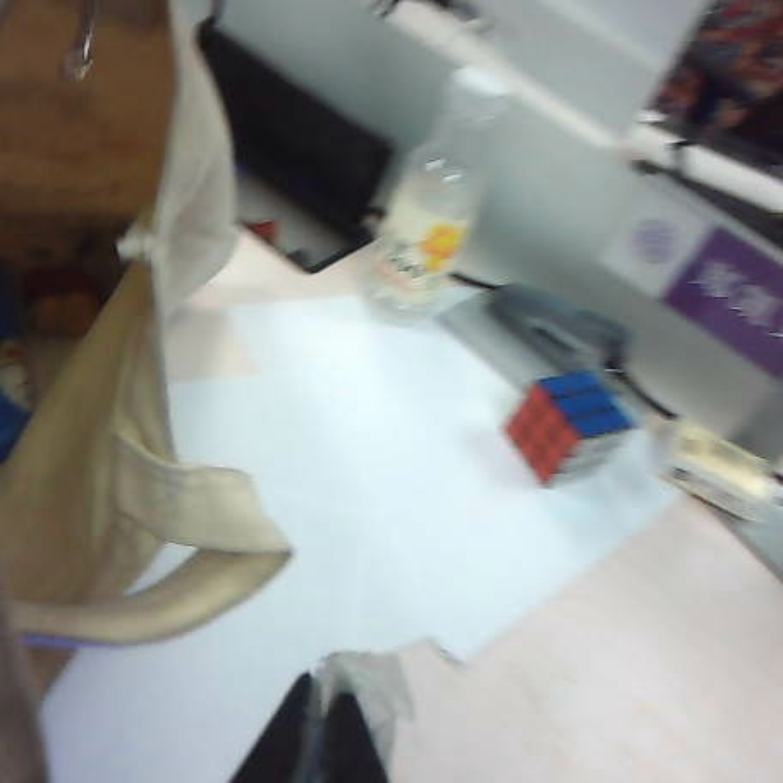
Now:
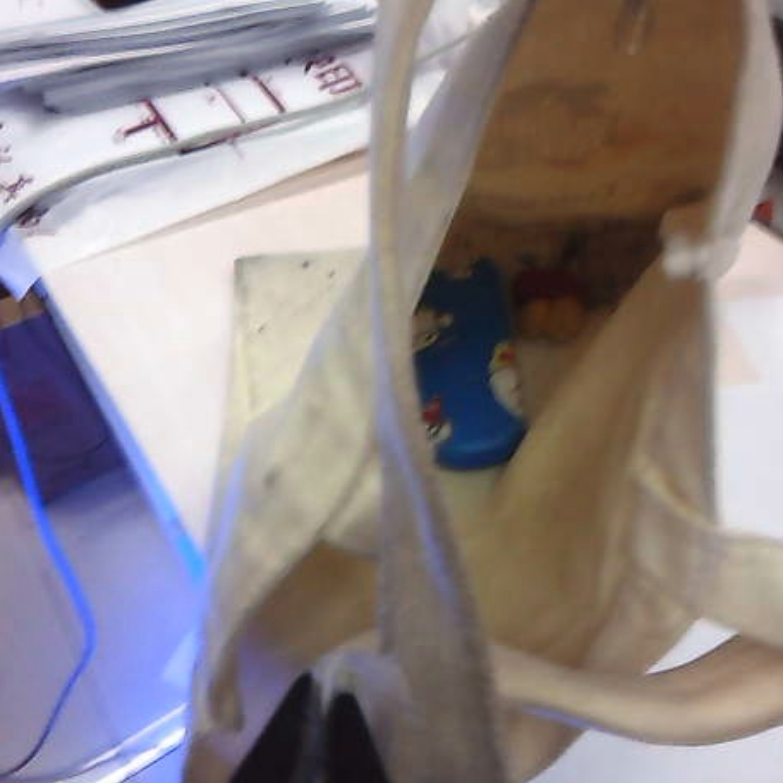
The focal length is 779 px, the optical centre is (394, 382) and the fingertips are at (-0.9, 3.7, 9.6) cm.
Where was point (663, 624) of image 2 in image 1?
[140, 553]
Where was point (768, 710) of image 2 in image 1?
[222, 601]
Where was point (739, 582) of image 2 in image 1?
[193, 505]
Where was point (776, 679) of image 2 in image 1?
[228, 576]
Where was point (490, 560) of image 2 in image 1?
[2, 539]
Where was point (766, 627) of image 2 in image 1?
[214, 536]
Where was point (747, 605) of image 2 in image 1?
[200, 522]
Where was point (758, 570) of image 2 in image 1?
[207, 493]
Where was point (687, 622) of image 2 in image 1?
[158, 547]
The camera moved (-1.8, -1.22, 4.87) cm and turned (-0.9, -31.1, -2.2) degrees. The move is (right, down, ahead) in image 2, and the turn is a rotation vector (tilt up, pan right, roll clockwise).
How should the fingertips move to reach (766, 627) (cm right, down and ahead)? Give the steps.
Match in image 1: (214, 536)
Lens distortion: small
With the camera's turn undone = (214, 536) rotated by (0.9, 31.1, 2.2) degrees = (642, 528)
Parallax in x = 642 − 766 = -124 px
Pixels from centre = 642 − 394 = 248 px
Depth = (focal length × move right − pixels from centre × move ahead) / parallax = (779 × (-1.8) − 248 × 4.87) / (-124) = (-1402.2 − 1207.76) / (-124) = -2609.96 / (-124) = 21.0 cm
Right of the camera = (x − centre x) × depth / focal length = (766 − 394) × 21.0 / 779 = 10.0 cm
Down from the camera = (y − centre y) × depth / focal length = (627 − 382) × 21.0 / 779 = 6.6 cm
Offset = (right, down, depth) − fingertips = (10.0, 6.6, 21.0) − (-0.9, 3.7, 9.6) = (10.9, 2.9, 11.4) cm
If I closed now, would that point be between the fingertips? no
